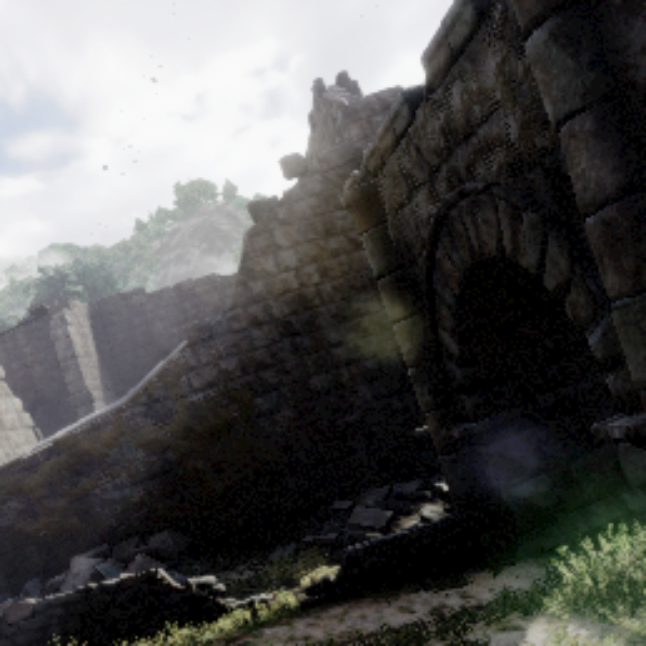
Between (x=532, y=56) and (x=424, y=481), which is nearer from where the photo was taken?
(x=532, y=56)

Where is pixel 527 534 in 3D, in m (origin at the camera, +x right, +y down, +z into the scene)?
(2.62, 2.69, 9.74)

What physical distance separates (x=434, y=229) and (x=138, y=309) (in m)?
27.6

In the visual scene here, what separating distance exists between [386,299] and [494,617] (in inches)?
181

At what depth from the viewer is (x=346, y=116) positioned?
15.7m

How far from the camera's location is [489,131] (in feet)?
23.3

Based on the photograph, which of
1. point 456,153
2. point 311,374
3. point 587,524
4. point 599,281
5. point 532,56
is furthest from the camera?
point 311,374

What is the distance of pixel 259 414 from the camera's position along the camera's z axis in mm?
15415

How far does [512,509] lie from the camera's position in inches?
384

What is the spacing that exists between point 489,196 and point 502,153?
0.55 meters

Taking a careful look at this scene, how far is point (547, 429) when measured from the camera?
32.7 ft

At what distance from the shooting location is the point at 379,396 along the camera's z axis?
15.6 metres

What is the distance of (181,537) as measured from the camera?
47.9 ft

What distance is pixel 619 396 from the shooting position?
6224 mm

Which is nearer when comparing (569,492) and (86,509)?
(569,492)

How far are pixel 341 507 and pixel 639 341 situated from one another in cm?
941

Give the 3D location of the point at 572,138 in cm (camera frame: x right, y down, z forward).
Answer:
(170, -123, 531)

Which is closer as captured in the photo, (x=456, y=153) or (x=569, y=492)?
(x=456, y=153)

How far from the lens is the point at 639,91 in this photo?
16.0ft

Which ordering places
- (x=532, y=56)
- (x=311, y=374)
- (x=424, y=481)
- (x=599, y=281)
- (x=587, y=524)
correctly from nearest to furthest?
(x=532, y=56) → (x=599, y=281) → (x=587, y=524) → (x=424, y=481) → (x=311, y=374)

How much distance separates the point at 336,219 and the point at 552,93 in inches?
415

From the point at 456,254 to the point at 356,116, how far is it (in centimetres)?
773

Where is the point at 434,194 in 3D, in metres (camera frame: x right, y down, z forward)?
(1.26, -1.38, 8.76)
